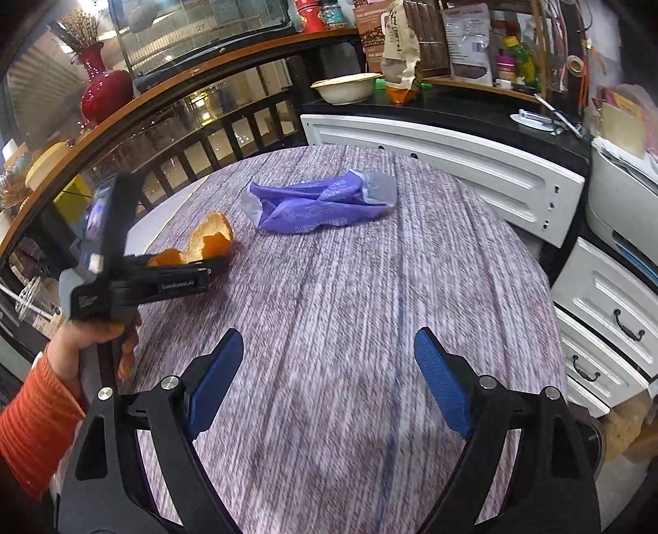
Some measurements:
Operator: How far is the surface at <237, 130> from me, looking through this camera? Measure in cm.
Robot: 112.9 cm
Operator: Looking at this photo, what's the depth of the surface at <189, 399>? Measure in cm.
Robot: 6.4 cm
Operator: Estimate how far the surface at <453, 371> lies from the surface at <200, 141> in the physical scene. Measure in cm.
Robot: 136.7 cm
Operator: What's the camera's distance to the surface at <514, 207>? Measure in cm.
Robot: 36.3 cm
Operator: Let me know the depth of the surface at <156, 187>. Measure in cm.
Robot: 101.5 cm
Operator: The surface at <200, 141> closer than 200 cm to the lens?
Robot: yes
